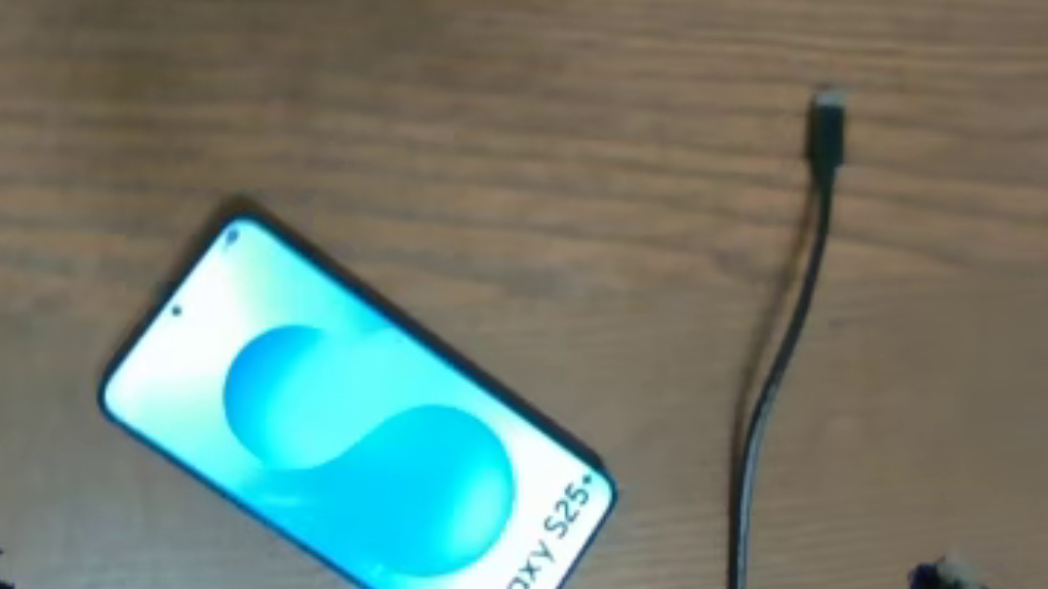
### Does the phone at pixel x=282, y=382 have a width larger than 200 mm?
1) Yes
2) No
2

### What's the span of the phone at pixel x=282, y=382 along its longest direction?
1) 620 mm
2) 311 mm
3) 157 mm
3

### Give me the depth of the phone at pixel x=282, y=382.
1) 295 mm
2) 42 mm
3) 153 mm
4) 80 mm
1

